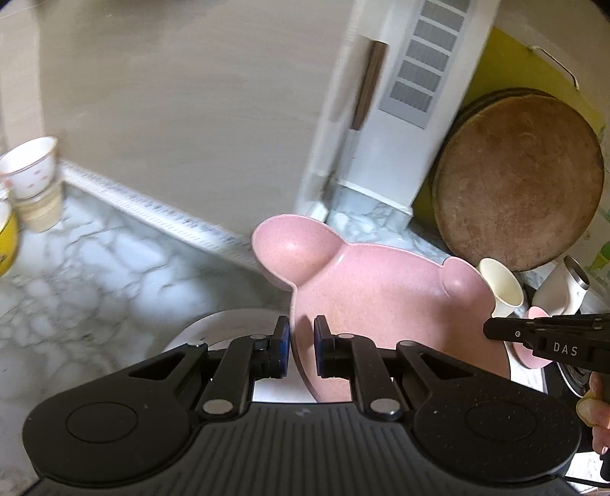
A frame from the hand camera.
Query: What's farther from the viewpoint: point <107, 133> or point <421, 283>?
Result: Point <107, 133>.
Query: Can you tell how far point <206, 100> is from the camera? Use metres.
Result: 0.215 meters.
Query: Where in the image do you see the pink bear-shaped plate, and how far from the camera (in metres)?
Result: <381, 298>, 0.207 meters
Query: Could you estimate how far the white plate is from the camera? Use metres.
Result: 0.272 meters.
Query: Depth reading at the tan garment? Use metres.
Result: Not in view.
